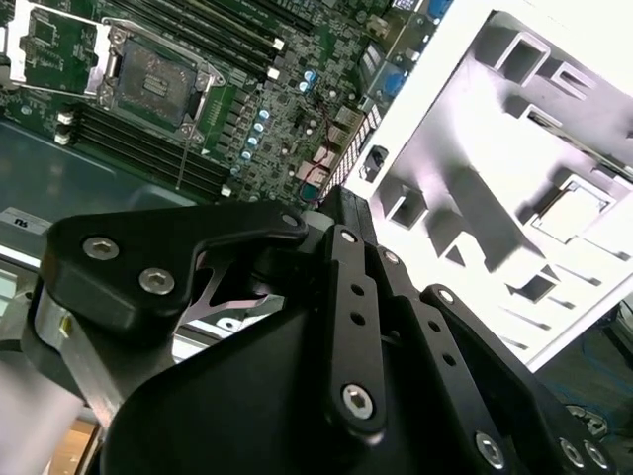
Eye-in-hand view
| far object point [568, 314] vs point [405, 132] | point [568, 314] |
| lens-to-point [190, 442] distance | 0.053 m |
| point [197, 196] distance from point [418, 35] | 0.251 m |
